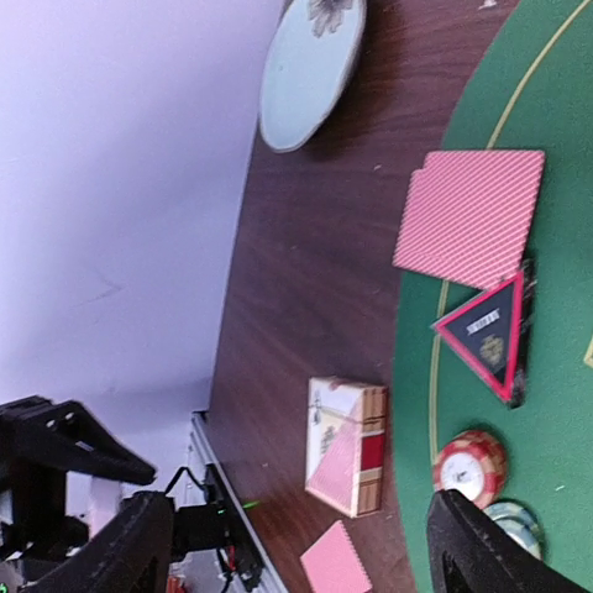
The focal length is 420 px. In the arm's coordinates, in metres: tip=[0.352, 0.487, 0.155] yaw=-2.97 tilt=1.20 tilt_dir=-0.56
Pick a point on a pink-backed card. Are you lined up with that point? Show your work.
Pink-backed card: pixel (472, 198)
Where the gripper would land if lowered straight down: (566, 446)
Gap right in the picture ≈ -0.032 m
Gap up in the picture ≈ 0.128 m
Picture right, in the arm's axes = (cos(yaw), sin(yaw)) = (cos(-2.97), sin(-2.97)) = (-0.985, -0.171)
Picture up, in the arm's axes = (-sin(yaw), cos(yaw)) = (0.171, -0.985)
Move = gap right · picture right + gap up · picture up = -0.032 · (-0.985, -0.171) + 0.128 · (0.171, -0.985) = (0.053, -0.121) m
Goal = tip + move = (0.352, 0.487) + (0.053, -0.121) = (0.405, 0.366) m
Length of the move = √(0.053² + (-0.121)²) = 0.132 m
Lined up (within 0.02 m)? 0.132 ≥ 0.02, so no
